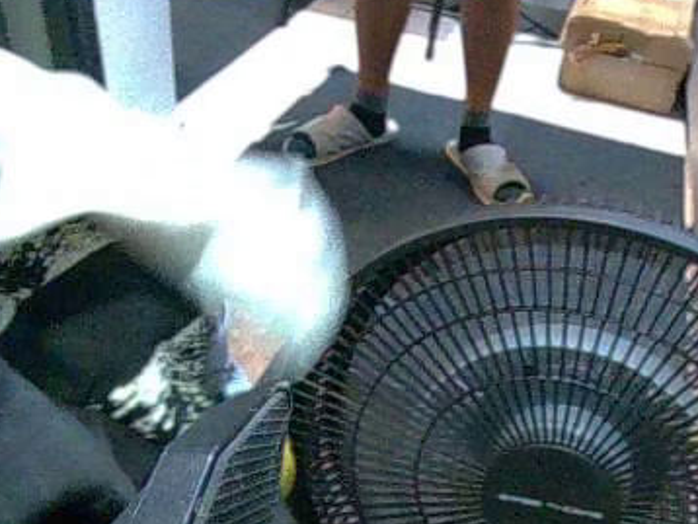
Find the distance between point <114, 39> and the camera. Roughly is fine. The camera is 1272 mm from point <114, 39>.
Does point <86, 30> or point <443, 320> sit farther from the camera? The more distant is point <86, 30>.
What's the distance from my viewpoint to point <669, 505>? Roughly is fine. Around 417 mm.
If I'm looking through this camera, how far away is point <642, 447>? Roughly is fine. Roughly 409 mm from the viewpoint.
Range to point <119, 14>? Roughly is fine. Point <119, 14> sits about 1277 mm away.
